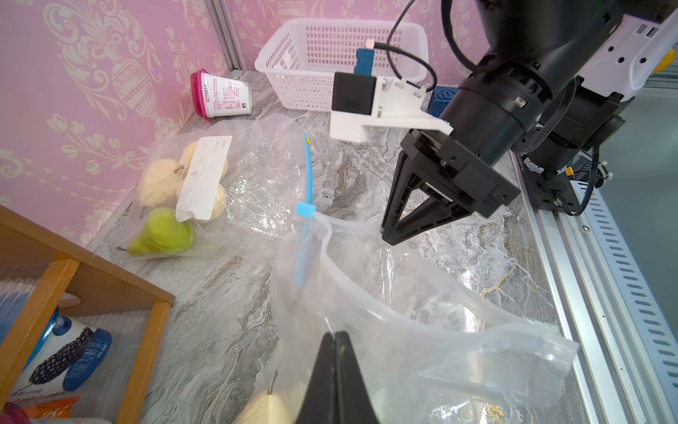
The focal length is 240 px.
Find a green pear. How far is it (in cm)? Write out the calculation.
Location: (166, 236)
Endpoints: (157, 208), (161, 253)
Size in pixels = √((161 - 157)² + (253 - 208)²) = 45 px
Real size ≈ 6.1 cm
Depth = focal length × real size / size in pixels = 240 × 6.1 / 45 = 32.5 cm
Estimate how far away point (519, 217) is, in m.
0.397
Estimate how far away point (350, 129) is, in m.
0.182
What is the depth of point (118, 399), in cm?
28.0
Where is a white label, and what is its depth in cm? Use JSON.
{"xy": [203, 175], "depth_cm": 33.3}
